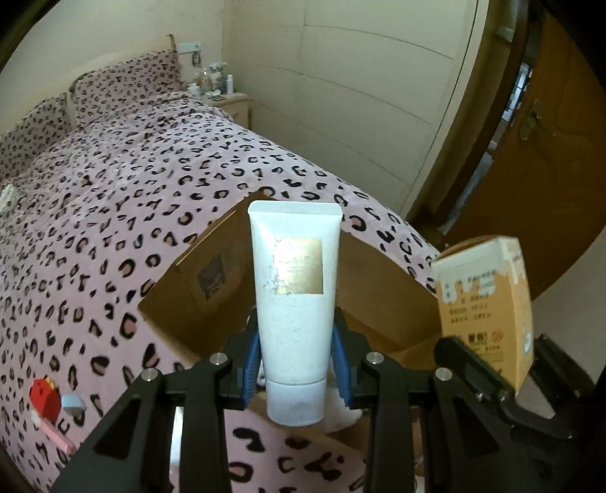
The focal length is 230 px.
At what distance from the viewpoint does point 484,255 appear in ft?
0.26

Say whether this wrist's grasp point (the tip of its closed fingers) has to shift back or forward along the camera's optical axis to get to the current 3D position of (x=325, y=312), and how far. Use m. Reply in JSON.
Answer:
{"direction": "back", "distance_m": 0.035}

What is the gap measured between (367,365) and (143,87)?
1654 mm

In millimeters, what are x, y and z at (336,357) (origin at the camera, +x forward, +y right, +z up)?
(90, 17, -44)

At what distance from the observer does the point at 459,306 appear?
9.3cm

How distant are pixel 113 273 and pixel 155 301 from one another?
0.875 ft

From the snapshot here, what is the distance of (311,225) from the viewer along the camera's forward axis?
0.10 m

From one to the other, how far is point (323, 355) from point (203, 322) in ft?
0.61

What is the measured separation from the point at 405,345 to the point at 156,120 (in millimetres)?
1048

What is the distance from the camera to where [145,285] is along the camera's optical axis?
30.3cm

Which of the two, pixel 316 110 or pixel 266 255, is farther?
pixel 316 110

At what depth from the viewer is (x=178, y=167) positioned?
0.51 metres

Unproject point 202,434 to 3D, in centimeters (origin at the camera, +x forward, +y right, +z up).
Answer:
(4.3, -2.4, -4.7)

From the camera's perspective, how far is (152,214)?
1.307ft

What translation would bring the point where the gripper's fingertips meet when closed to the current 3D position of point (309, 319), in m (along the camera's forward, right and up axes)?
(-0.038, 0.006, 0.008)

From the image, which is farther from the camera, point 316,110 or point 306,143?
point 306,143

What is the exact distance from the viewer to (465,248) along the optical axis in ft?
0.30

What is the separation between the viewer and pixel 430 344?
19.8 cm

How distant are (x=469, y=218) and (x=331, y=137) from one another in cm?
79.2

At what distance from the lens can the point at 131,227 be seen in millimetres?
372

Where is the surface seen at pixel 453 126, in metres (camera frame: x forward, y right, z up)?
(0.665, 0.626, 0.503)

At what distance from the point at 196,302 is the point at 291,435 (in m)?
0.20

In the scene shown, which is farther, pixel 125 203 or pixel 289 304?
pixel 125 203

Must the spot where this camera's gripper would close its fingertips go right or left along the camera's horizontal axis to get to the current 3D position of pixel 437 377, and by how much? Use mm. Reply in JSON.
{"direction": "right", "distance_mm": 49}

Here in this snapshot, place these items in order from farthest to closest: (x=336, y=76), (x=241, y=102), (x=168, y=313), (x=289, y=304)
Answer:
(x=241, y=102)
(x=336, y=76)
(x=168, y=313)
(x=289, y=304)

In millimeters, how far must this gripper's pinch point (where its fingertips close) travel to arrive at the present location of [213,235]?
92

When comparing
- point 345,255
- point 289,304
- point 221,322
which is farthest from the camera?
point 221,322
